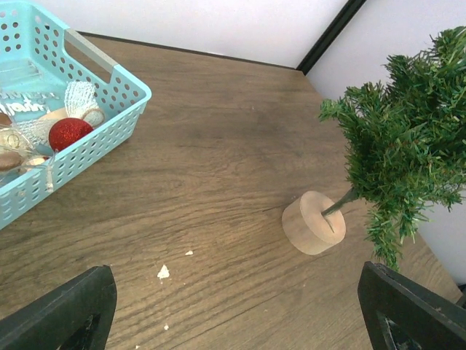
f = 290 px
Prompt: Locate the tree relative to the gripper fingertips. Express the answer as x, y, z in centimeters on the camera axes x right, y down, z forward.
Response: [16.8, -8.7, 18.8]

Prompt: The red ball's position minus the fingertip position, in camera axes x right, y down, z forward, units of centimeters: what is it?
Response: [-18.7, -8.6, 21.7]

